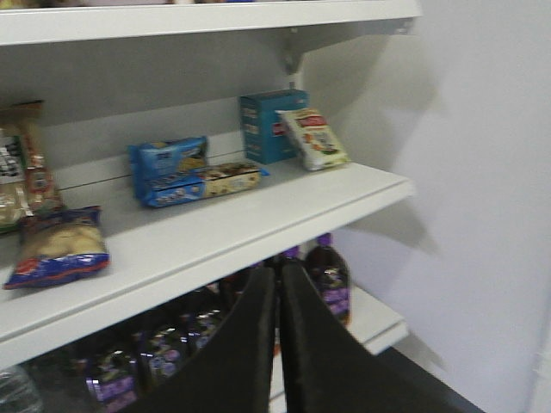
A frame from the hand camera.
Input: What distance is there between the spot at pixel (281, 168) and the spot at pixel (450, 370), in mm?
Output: 654
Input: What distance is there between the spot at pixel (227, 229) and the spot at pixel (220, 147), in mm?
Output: 407
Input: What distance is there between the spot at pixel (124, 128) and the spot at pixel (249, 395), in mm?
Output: 862
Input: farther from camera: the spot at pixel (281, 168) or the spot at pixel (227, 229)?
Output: spot at pixel (281, 168)
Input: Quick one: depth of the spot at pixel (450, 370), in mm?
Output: 1048
